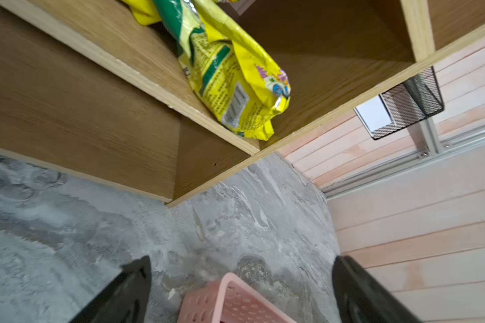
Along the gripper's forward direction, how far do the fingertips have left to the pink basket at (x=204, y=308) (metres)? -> ~0.066 m.
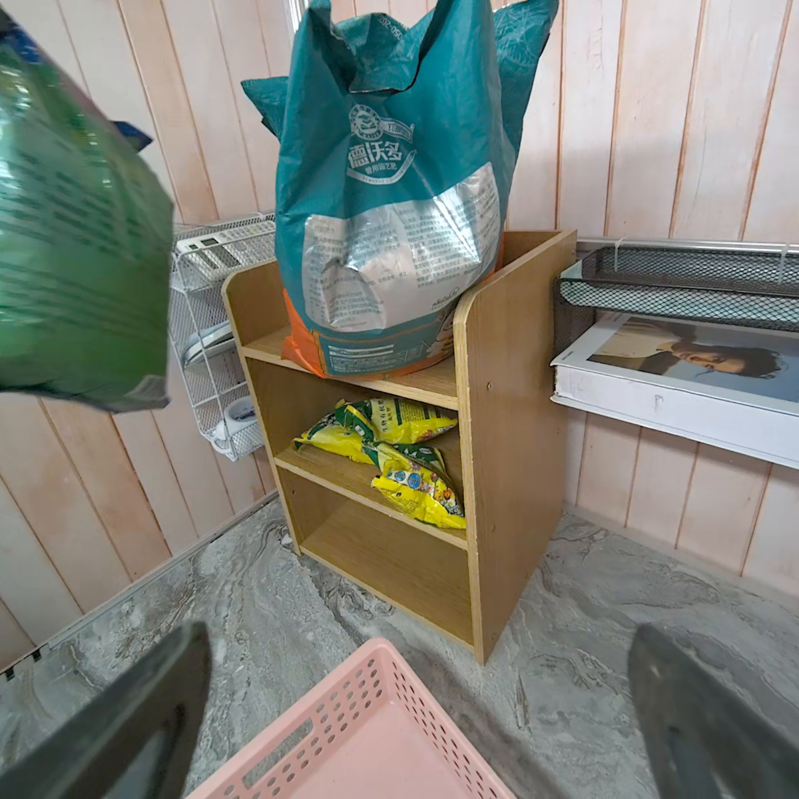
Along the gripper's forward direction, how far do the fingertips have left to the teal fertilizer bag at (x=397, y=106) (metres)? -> ~0.282 m.
